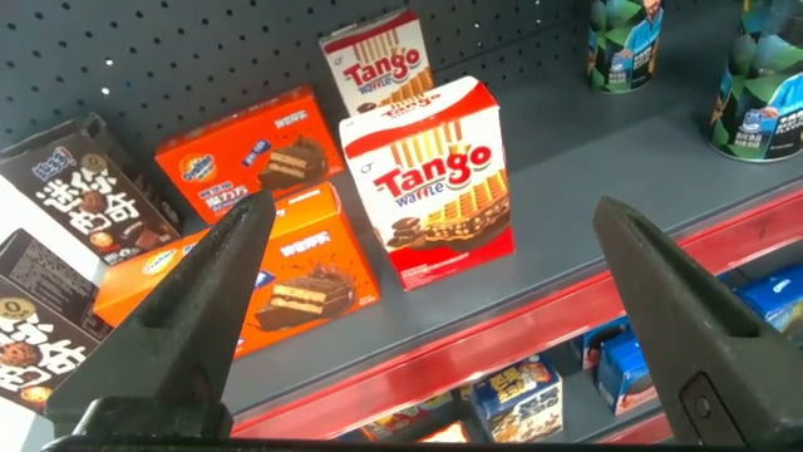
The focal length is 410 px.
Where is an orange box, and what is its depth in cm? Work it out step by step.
Pixel: (269, 139)
Edge pixels: (178, 187), (327, 127)
Size in pixels = sqrt((327 - 178)^2 + (187 - 127)^2) = 161 px
Real size ≈ 17.5 cm
Depth = focal length * real size / size in pixels = 410 * 17.5 / 161 = 44.6 cm
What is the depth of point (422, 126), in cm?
24.9
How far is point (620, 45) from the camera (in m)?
0.422
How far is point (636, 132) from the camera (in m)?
0.405
